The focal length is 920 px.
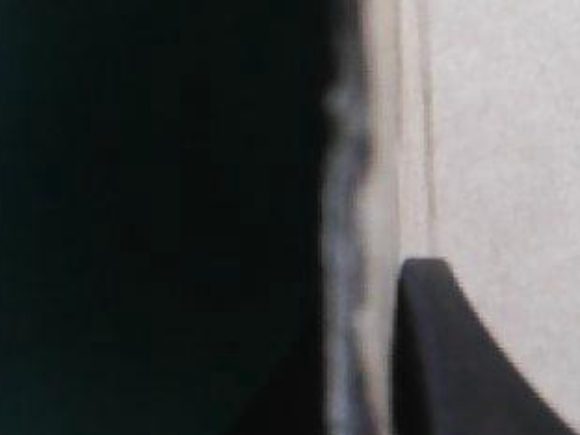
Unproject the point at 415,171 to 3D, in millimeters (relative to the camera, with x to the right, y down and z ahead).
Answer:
(20, -7, 148)

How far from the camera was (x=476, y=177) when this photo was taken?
0.504ft

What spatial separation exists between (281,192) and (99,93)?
3.1cm

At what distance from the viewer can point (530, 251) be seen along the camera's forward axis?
164 millimetres

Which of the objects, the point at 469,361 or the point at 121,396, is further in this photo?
the point at 121,396

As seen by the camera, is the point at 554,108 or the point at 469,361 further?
the point at 554,108

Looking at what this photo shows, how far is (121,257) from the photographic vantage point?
5.17 inches

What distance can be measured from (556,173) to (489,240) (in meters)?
0.017

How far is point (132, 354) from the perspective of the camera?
0.450 ft

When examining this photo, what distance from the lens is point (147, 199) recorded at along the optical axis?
129 mm

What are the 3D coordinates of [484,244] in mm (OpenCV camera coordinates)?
(34, 5, 159)

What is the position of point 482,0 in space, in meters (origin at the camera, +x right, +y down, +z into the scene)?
(0.031, -0.034, 0.142)

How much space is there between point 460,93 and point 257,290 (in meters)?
0.045

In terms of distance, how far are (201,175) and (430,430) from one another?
6.0cm

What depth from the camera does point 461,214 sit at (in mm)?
155

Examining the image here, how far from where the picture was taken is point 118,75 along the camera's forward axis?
0.399 feet

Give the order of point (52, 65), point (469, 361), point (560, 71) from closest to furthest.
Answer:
point (469, 361), point (52, 65), point (560, 71)

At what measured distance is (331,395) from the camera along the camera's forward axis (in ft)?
0.289

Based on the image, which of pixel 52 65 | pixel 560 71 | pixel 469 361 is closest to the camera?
pixel 469 361

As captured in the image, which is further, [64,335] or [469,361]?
[64,335]

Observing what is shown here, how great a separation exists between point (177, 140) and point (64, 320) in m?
0.029

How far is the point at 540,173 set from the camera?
0.520 ft

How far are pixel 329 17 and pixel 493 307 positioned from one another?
64mm
